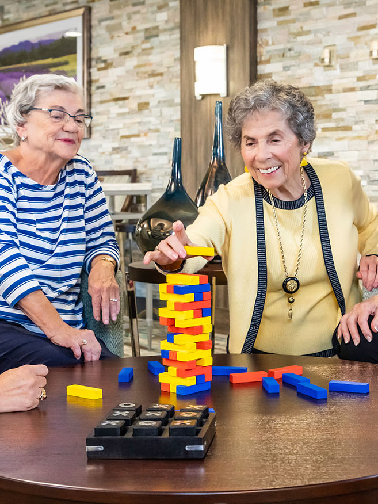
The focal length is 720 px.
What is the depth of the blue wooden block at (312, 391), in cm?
137.6
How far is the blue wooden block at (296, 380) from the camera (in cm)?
146.8
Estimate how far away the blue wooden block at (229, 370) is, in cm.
156.8
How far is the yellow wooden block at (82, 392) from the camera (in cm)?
140.7
